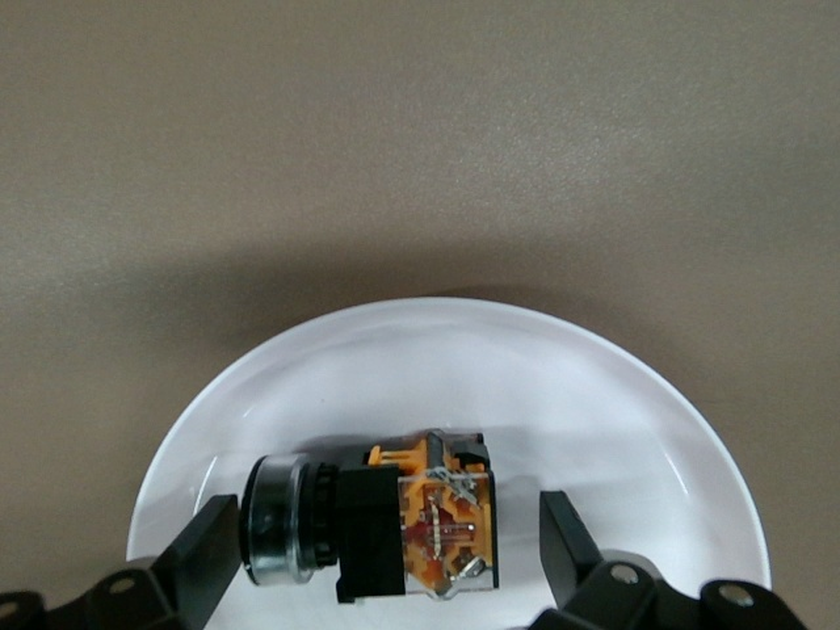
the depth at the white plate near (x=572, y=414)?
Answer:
About 14.8 centimeters.
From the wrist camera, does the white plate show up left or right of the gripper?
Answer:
That's right.
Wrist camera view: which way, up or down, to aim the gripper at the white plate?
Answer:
Up from the camera's view.
